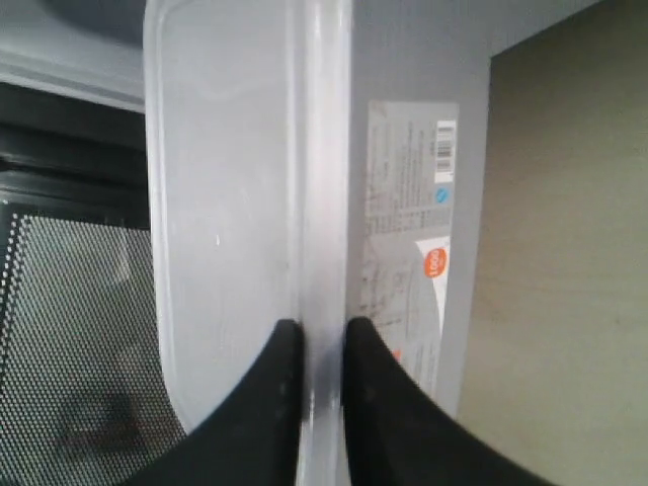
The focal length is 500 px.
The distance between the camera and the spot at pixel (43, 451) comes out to 25.8 centimeters.
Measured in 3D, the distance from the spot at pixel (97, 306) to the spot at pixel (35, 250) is 4.3 centimeters.
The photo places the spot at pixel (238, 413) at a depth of 7.7 centimeters.
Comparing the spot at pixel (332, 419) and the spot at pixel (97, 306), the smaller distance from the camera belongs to the spot at pixel (332, 419).
